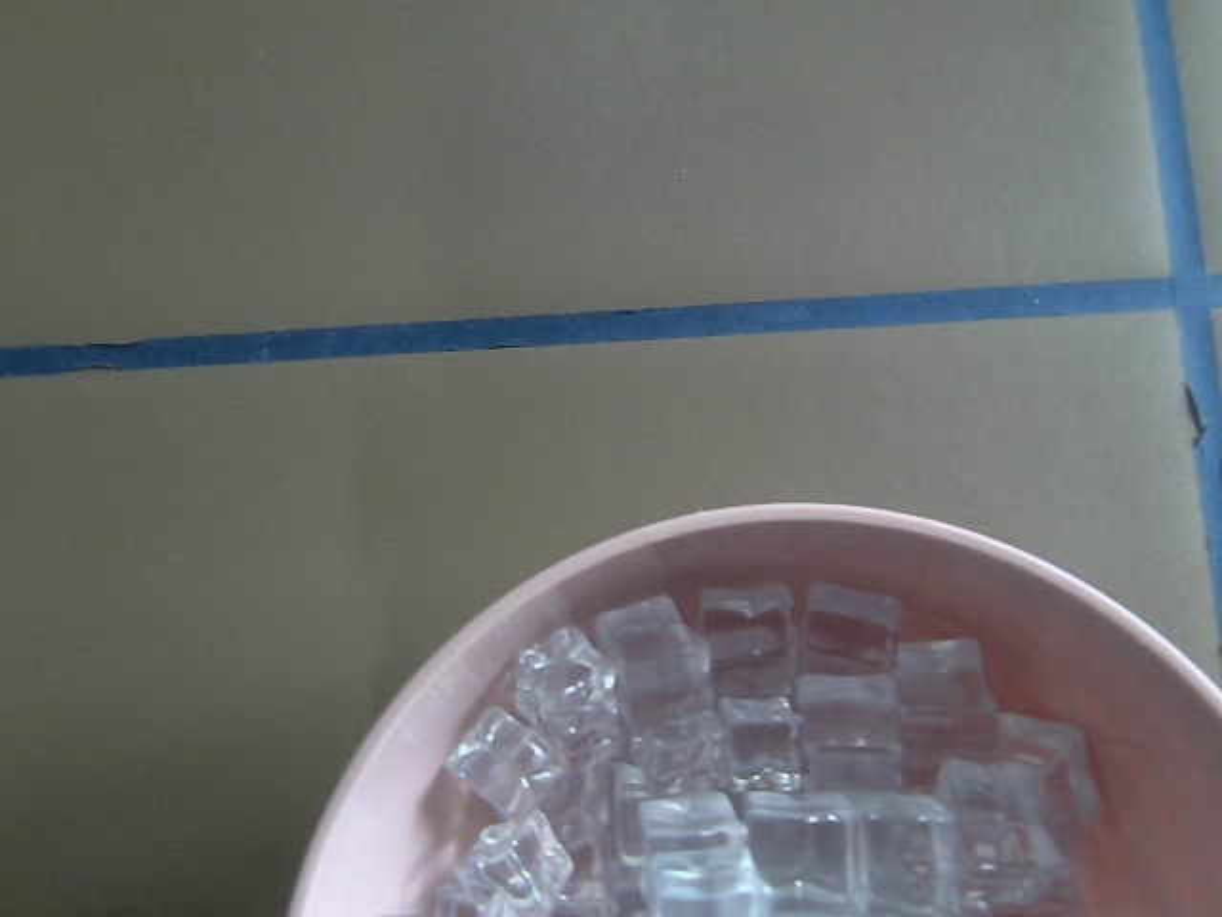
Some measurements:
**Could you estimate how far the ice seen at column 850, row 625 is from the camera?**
8.6 in

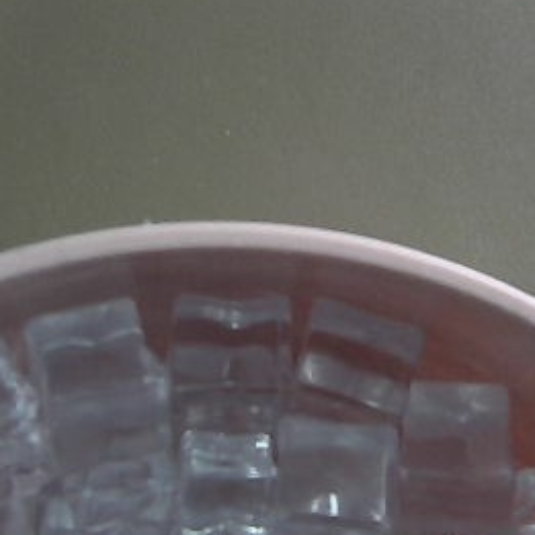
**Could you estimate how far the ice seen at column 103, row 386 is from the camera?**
7.0 in

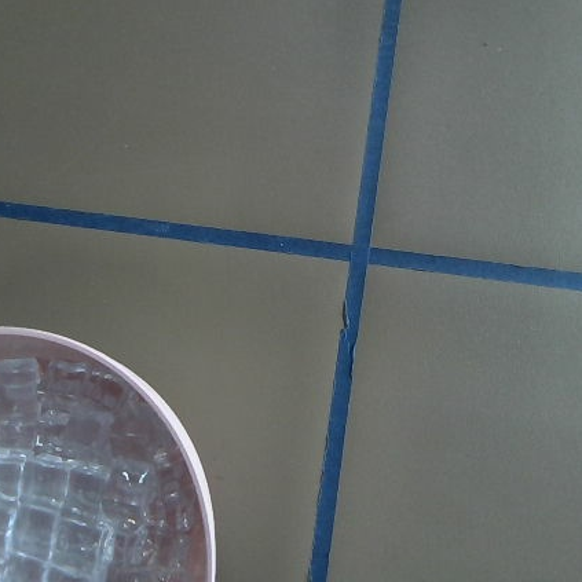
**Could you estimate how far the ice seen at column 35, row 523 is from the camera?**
12.7 in

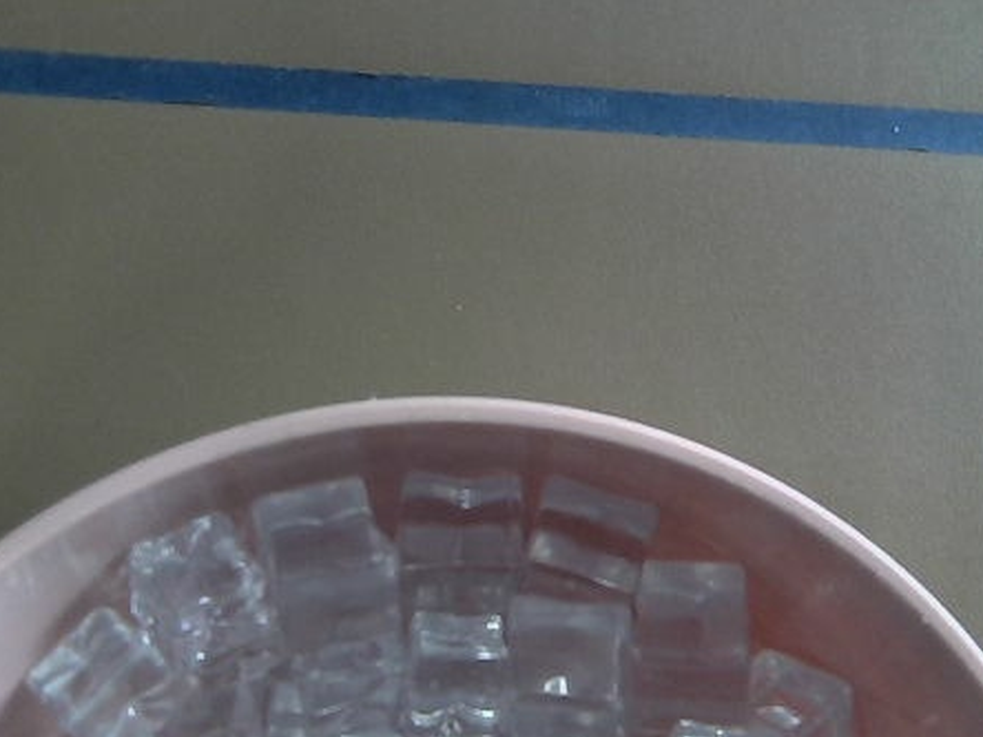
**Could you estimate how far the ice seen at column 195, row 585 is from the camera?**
7.2 in

